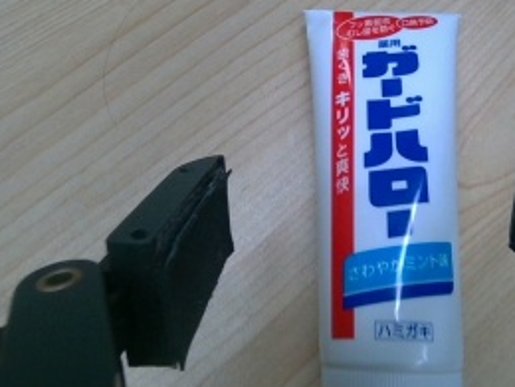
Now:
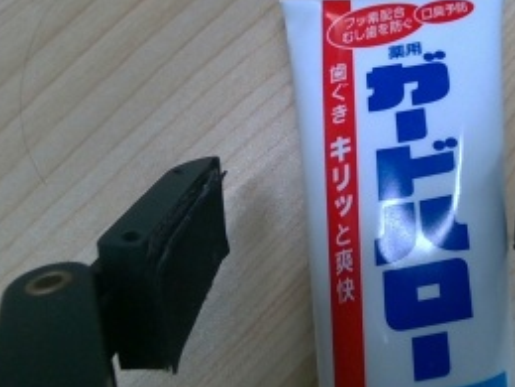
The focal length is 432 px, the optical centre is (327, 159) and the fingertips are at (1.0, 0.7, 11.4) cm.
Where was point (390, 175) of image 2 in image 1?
[376, 117]
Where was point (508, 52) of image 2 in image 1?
[463, 60]
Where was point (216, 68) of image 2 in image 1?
[253, 56]
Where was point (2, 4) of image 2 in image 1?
[99, 3]
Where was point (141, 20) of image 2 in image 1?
[200, 20]
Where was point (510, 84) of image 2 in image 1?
[464, 80]
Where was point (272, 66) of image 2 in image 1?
[293, 57]
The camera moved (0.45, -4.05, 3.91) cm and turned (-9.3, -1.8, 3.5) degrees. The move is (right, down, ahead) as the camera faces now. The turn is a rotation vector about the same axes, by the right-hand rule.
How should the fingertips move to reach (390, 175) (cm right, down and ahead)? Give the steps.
In image 1: (376, 117)
Lens distortion: small
With the camera's turn undone = (376, 117) rotated by (9.3, 1.8, -3.5) degrees = (387, 41)
Shift in y = 41 − 175 = -134 px
Pixels from centre = 41 − 159 = -118 px
Depth = (focal length × move down − pixels from centre × move ahead) ÷ shift = (432 × (-4.05) − (-118) × 3.91) ÷ (-134) = (-1749.6 − (-461.38)) ÷ (-134) = -1288.22 ÷ (-134) = 9.6 cm
Right of the camera = (x − centre x) × depth ÷ focal length = (390 − 327) × 9.6 ÷ 432 = 1.4 cm
Down from the camera = (y − centre y) × depth ÷ focal length = (175 − 159) × 9.6 ÷ 432 = 0.4 cm
From the fingertips = (right, down, depth) − fingertips = (1.4, 0.4, 9.6) − (1.0, 0.7, 11.4) = (0.4, -0.3, -1.8) cm
Is that point where the fingertips would close? yes
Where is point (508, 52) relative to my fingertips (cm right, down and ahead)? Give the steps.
In image 1: (463, 60)
Lens distortion: small
With the camera's turn undone = (463, 60) rotated by (9.3, 1.8, -3.5) degrees = (477, -28)
Shift in y = -28 − 52 = -80 px
Pixels from centre = -28 − 159 = -187 px
Depth = (focal length × move down − pixels from centre × move ahead) ÷ shift = (432 × (-4.05) − (-187) × 3.91) ÷ (-80) = (-1749.6 − (-731.17)) ÷ (-80) = -1018.43 ÷ (-80) = 12.7 cm
Right of the camera = (x − centre x) × depth ÷ focal length = (508 − 327) × 12.7 ÷ 432 = 5.3 cm
Down from the camera = (y − centre y) × depth ÷ focal length = (52 − 159) × 12.7 ÷ 432 = -3.1 cm
From the fingertips = (right, down, depth) − fingertips = (5.3, -3.1, 12.7) − (1.0, 0.7, 11.4) = (4.3, -3.8, 1.3) cm
Is that point where the fingertips would close? no
